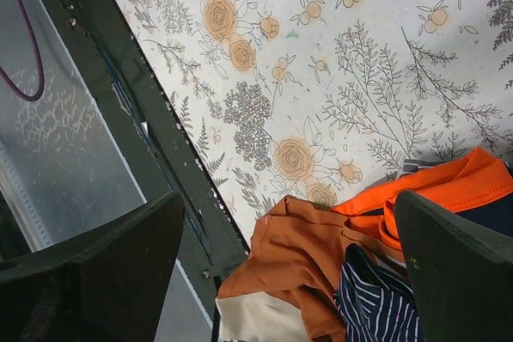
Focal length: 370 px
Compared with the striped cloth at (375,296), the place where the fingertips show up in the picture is higher.
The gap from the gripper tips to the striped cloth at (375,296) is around 12.6 cm.
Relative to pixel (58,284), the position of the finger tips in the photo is higher.
